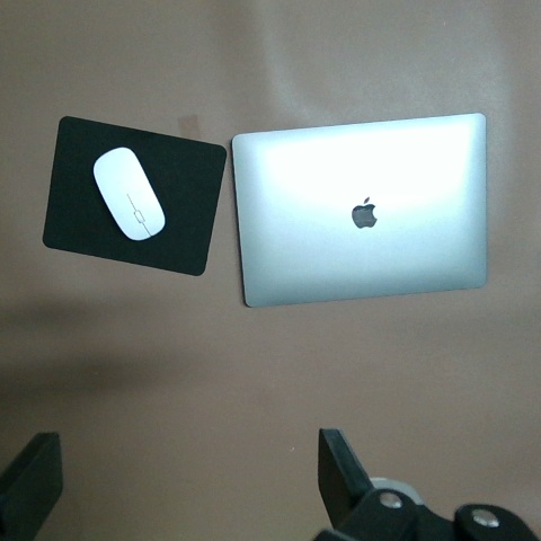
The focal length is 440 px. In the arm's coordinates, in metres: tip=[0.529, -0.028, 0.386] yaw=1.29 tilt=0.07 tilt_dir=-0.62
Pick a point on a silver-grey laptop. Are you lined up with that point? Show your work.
Silver-grey laptop: at (355, 211)
Spot straight below the gripper: (219, 276)
Gap right in the image ≈ 0.167 m
Gap up in the image ≈ 0.078 m
Image right, in the arm's axes = (cos(yaw), sin(yaw)) = (cos(1.29), sin(1.29)) = (0.277, 0.961)
Image up, in the arm's axes = (-sin(yaw), cos(yaw)) = (-0.961, 0.277)
Move = gap right × image right + gap up × image up = 0.167 × (0.277, 0.961) + 0.078 × (-0.961, 0.277) = (-0.029, 0.182) m
New position = tip + move = (0.529, -0.028) + (-0.029, 0.182) = (0.500, 0.154) m
Distance to move = √((-0.029)² + 0.182²) = 0.184 m
Lined up (within 0.02 m)? 0.184 ≥ 0.02, so no
